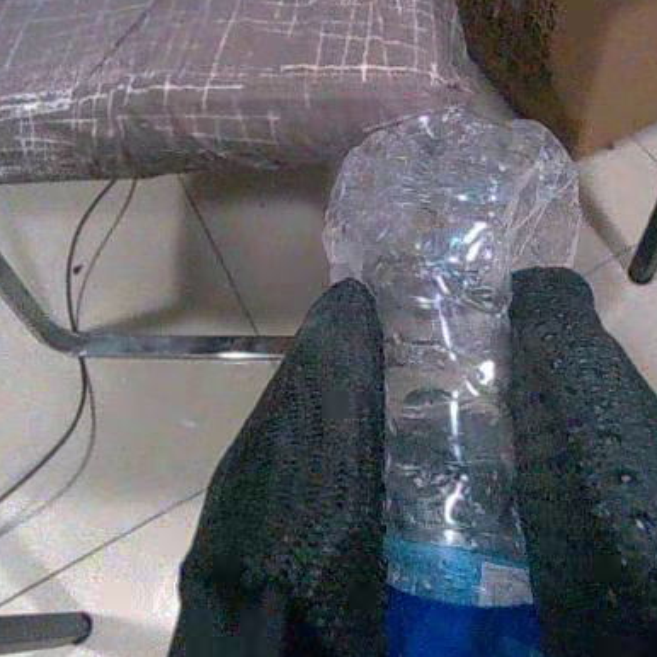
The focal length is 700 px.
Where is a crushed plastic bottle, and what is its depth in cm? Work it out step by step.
Position in the image: (453, 199)
Endpoints: (404, 592), (466, 112)
Size in the image = sqrt((466 - 404)**2 + (592 - 112)**2) = 484 px
Real size ~ 7.6 cm
Distance = focal length * real size / size in the image = 700 * 7.6 / 484 = 11.0 cm
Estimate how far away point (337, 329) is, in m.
0.091
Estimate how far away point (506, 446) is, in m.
0.091
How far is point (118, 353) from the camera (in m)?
0.788
